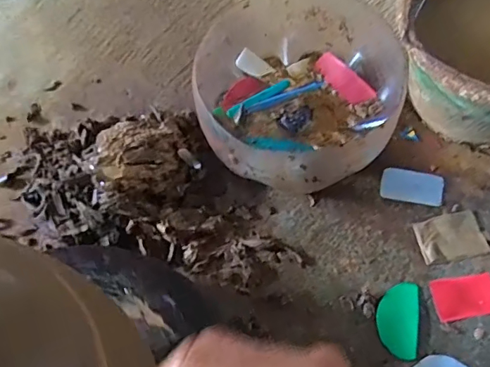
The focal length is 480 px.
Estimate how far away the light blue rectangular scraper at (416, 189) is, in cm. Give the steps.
Endpoints: (380, 181), (443, 191)
True size ≈ 8.2 cm
Apparent size = sqrt((443 - 380)^2 + (191 - 181)^2) = 64 px
Depth = focal length * true size / apparent size = 480 * 8.2 / 64 = 61.5 cm
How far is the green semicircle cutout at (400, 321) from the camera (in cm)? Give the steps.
Endpoints: (404, 281), (404, 361)
True size ≈ 9.2 cm
Apparent size = 361 - 281 = 80 px
Depth = focal length * true size / apparent size = 480 * 9.2 / 80 = 55.2 cm
